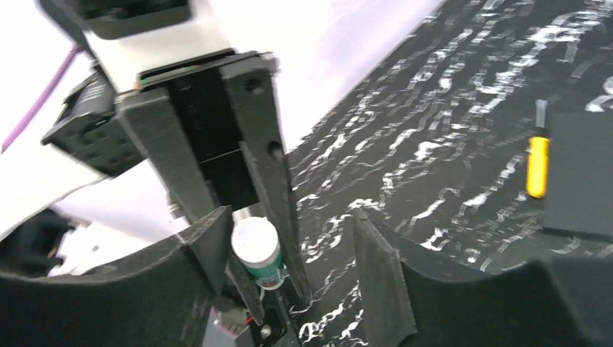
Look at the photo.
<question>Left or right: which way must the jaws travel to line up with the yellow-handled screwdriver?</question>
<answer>right</answer>
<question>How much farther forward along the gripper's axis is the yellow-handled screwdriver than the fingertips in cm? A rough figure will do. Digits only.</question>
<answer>21</answer>
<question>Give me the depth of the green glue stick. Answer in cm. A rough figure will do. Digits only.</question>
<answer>14</answer>
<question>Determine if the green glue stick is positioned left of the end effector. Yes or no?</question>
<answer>Yes.</answer>
